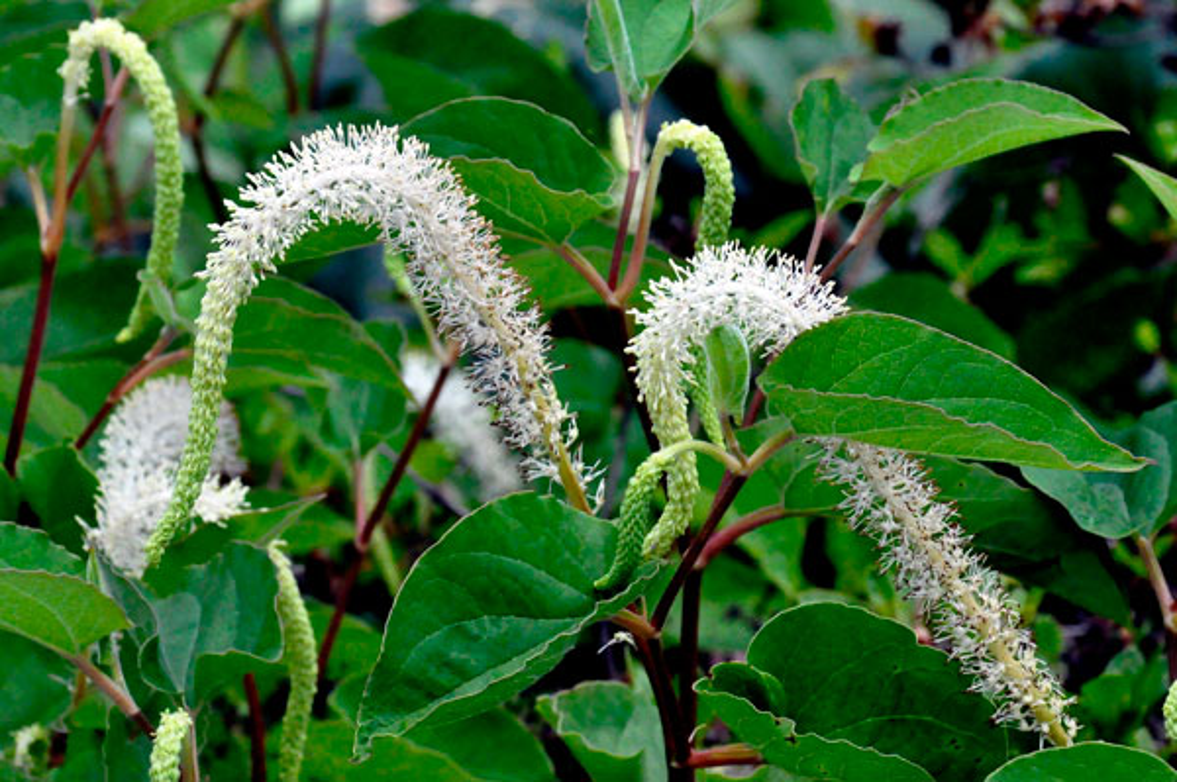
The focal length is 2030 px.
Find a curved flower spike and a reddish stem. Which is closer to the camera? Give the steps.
Curved flower spike: pixel (434, 271), depth ≈ 46.2 cm
Reddish stem: pixel (377, 516), depth ≈ 58.4 cm
Depths: 46.2 < 58.4
Answer: curved flower spike
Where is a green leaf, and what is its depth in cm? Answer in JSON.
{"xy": [930, 398], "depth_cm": 44.2}
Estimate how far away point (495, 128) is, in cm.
51.8
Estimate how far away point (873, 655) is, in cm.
47.5
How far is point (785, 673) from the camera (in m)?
0.48
